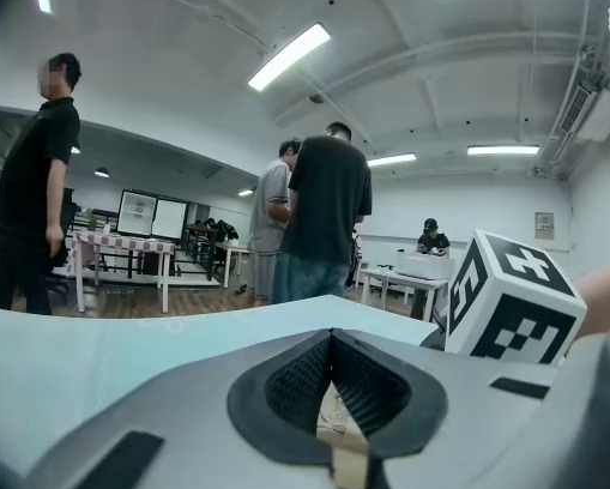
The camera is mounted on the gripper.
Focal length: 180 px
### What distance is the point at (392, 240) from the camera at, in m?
4.12

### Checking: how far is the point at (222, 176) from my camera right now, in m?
5.36

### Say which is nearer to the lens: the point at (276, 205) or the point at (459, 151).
point at (276, 205)

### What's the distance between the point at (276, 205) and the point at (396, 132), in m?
3.27

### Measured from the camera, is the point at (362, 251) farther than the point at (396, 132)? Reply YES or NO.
YES

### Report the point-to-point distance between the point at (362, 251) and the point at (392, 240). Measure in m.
0.87

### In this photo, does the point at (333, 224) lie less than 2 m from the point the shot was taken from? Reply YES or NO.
YES

